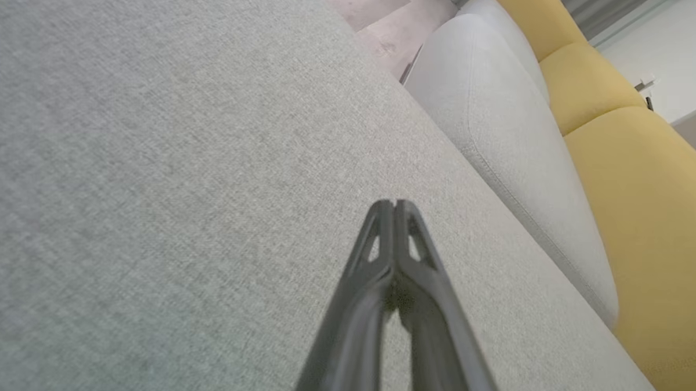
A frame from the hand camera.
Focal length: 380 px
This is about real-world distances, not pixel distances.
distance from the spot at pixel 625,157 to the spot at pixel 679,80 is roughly 42.1 inches
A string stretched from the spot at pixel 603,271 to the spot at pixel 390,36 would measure 48.6 inches.
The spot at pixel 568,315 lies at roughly 14.0 inches from the camera.
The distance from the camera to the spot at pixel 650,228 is 34.5 inches.
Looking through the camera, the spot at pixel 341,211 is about 7.9 inches away.
